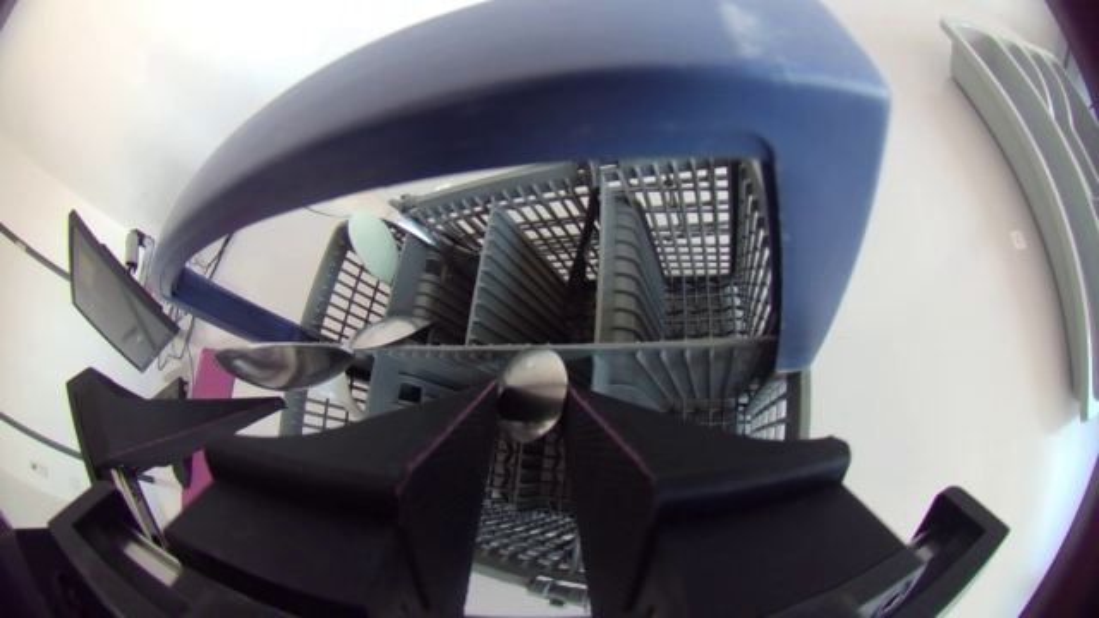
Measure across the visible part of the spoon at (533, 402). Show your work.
True span ≈ 2.5 cm
Edge pixels: (533, 351), (533, 440)
Span in pixels = 440 - 351 = 89 px
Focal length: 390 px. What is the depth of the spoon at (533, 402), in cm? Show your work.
Depth = focal length · true span / span in pixels = 390 · 2.5 / 89 = 11.0 cm
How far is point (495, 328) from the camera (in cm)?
16.4
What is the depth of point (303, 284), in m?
0.436
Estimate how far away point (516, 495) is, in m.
0.175
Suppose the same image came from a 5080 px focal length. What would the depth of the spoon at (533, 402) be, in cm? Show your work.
Depth = focal length · true span / span in pixels = 5080 · 2.5 / 89 = 142.7 cm
